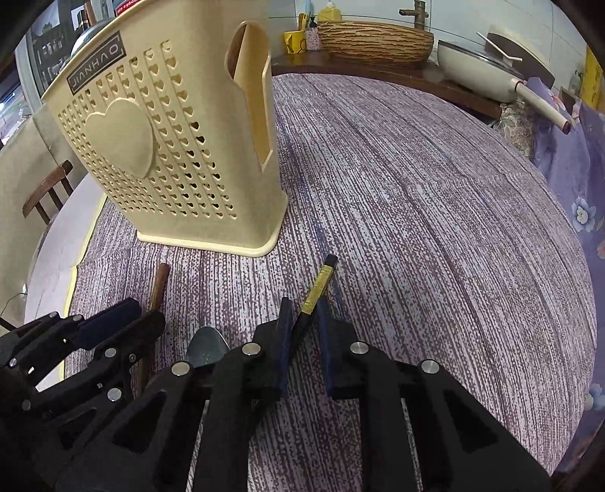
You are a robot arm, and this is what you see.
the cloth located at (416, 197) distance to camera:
174 millimetres.
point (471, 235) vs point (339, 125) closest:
Point (471, 235).
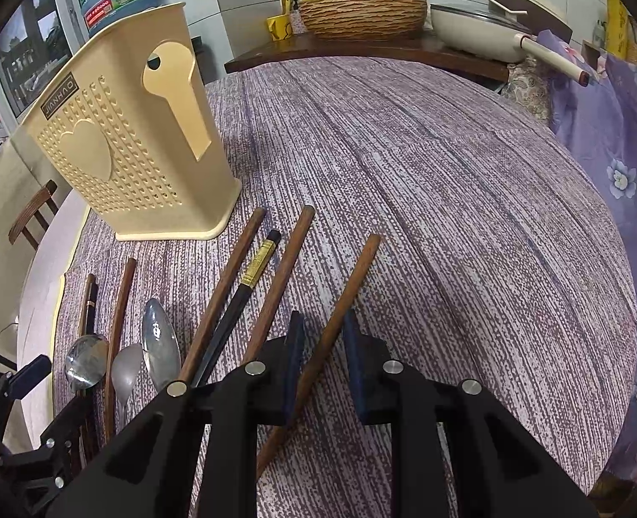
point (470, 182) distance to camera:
172 millimetres.
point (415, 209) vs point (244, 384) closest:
Point (244, 384).
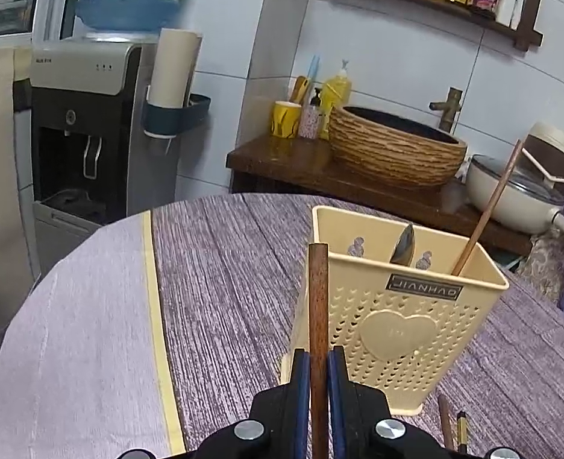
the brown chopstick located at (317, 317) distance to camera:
110 millimetres.
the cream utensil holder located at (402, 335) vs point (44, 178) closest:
The cream utensil holder located at (402, 335).
